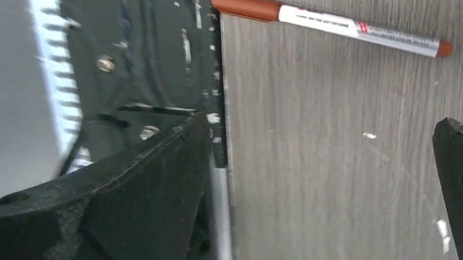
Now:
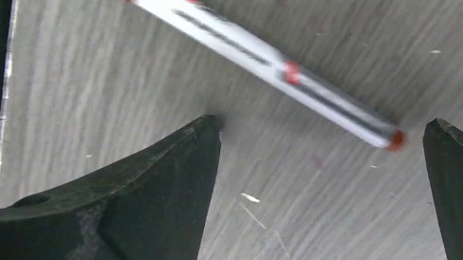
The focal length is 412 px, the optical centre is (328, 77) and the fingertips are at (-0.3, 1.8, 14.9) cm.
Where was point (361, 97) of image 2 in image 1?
[404, 30]
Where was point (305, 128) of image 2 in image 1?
[380, 66]
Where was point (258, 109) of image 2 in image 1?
[349, 63]
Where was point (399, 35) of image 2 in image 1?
out of view
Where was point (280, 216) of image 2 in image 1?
[395, 146]
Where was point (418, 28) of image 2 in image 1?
out of view
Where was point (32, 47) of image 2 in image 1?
[234, 67]
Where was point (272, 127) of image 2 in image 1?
[361, 73]
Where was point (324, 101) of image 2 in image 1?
[386, 36]
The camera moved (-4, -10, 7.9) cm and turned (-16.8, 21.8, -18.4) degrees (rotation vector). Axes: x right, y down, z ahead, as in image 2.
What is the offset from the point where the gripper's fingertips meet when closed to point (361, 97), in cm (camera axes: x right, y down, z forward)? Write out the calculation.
Match in image 1: (404, 30)
Lens distortion: small
Corrected for the turn = (404, 30) rotated by (16.8, -21.8, 18.4) degrees = (279, -96)
Shift in y = -96 − 97 = -193 px
Pixels from centre = -96 − 77 = -173 px
Depth = (focal length × move down − pixels from centre × move ahead) / shift = (412 × (-10) − (-173) × 7.9) / (-193) = (-4120 − (-1366.7)) / (-193) = -2753.3 / (-193) = 14.3 cm
Right of the camera = (x − centre x) × depth / focal length = (361 − 328) × 14.3 / 412 = 1.1 cm
Down from the camera = (y − centre y) × depth / focal length = (97 − 77) × 14.3 / 412 = 0.7 cm
From the fingertips = (right, down, depth) − fingertips = (1.1, 0.7, 14.3) − (-0.3, 1.8, 14.9) = (1.4, -1.1, -0.6) cm
Between the fingers? maybe
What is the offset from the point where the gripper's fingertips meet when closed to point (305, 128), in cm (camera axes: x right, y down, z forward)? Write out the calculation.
Match in image 1: (380, 66)
Lens distortion: small
Corrected for the turn = (380, 66) rotated by (16.8, -21.8, 18.4) degrees = (243, -68)
Shift in y = -68 − 128 = -196 px
Pixels from centre = -68 − 77 = -145 px
Depth = (focal length × move down − pixels from centre × move ahead) / shift = (412 × (-10) − (-145) × 7.9) / (-196) = (-4120 − (-1145.5)) / (-196) = -2974.5 / (-196) = 15.2 cm
Right of the camera = (x − centre x) × depth / focal length = (305 − 328) × 15.2 / 412 = -0.8 cm
Down from the camera = (y − centre y) × depth / focal length = (128 − 77) × 15.2 / 412 = 1.9 cm
From the fingertips = (right, down, depth) − fingertips = (-0.8, 1.9, 15.2) − (-0.3, 1.8, 14.9) = (-0.5, 0.1, 0.3) cm
Between the fingers? yes
